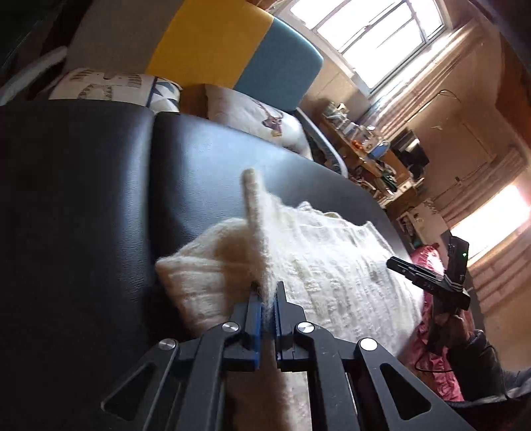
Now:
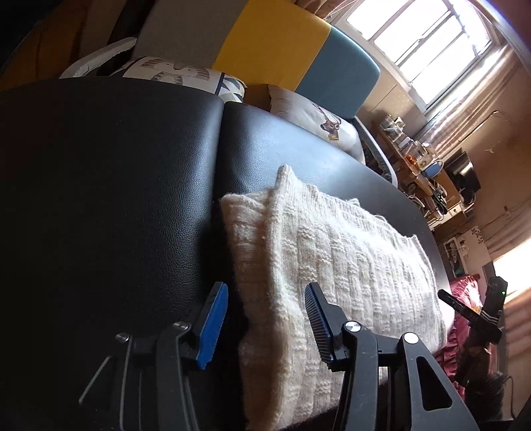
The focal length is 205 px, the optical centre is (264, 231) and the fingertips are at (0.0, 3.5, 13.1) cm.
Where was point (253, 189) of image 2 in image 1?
[193, 230]
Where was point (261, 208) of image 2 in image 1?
[207, 264]
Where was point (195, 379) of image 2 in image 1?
out of view
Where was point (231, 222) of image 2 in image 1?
[178, 298]
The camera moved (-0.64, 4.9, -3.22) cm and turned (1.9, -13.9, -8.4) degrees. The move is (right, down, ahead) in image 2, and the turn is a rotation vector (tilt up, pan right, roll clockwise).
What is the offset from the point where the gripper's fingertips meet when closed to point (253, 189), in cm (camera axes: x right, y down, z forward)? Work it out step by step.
Same point in image 1: (193, 230)
Lens distortion: small
With the camera's turn undone = (193, 230) rotated by (-1.9, 13.9, 8.4) degrees = (246, 230)
Shift in y = 230 − 189 = 41 px
Pixels from centre = 230 − 231 = -1 px
Depth = (focal length × move down − pixels from centre × move ahead) ÷ shift = (205 × 4.9 − (-1) × (-3.22)) ÷ 41 = (1004.5 − 3.22) ÷ 41 = 1001.28 ÷ 41 = 24.4 cm
Right of the camera = (x − centre x) × depth ÷ focal length = (253 − 264) × 24.4 ÷ 205 = -1.3 cm
Down from the camera = (y − centre y) × depth ÷ focal length = (189 − 231) × 24.4 ÷ 205 = -5.0 cm
Offset = (right, down, depth) − fingertips = (-1.3, -5.0, 24.4) − (0.0, 3.5, 13.1) = (-1.3, -8.5, 11.3) cm
Would the fingertips close on that exact spot? no
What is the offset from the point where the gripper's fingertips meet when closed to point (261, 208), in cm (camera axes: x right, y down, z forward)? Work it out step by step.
Same point in image 1: (207, 264)
Lens distortion: small
With the camera's turn undone = (207, 264) rotated by (-1.9, 13.9, 8.4) degrees = (253, 265)
Shift in y = 265 − 208 = 57 px
Pixels from centre = 265 − 231 = 34 px
Depth = (focal length × move down − pixels from centre × move ahead) ÷ shift = (205 × 4.9 − 34 × (-3.22)) ÷ 57 = (1004.5 − (-109.48)) ÷ 57 = 1113.98 ÷ 57 = 19.5 cm
Right of the camera = (x − centre x) × depth ÷ focal length = (261 − 264) × 19.5 ÷ 205 = -0.3 cm
Down from the camera = (y − centre y) × depth ÷ focal length = (208 − 231) × 19.5 ÷ 205 = -2.2 cm
Offset = (right, down, depth) − fingertips = (-0.3, -2.2, 19.5) − (0.0, 3.5, 13.1) = (-0.3, -5.7, 6.4) cm
Would the fingertips close on that exact spot? no
